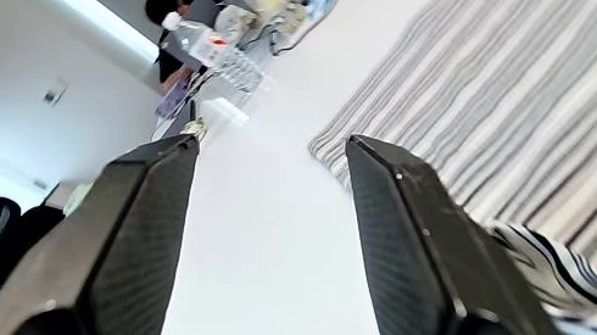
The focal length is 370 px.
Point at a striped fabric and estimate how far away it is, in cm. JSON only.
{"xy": [525, 83], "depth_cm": 24.5}
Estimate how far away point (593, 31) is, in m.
0.226
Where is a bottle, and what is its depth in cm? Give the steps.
Position in the image: (202, 44)
Opposite edges: (203, 64), (222, 36)
Span in the image = sqrt((222 - 203)**2 + (64 - 36)**2) = 34 px
Actual span ~ 6.9 cm
Distance from the camera = focal length * actual span / span in the image = 370 * 6.9 / 34 = 75.1 cm
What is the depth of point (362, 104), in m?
0.395
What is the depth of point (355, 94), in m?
0.422
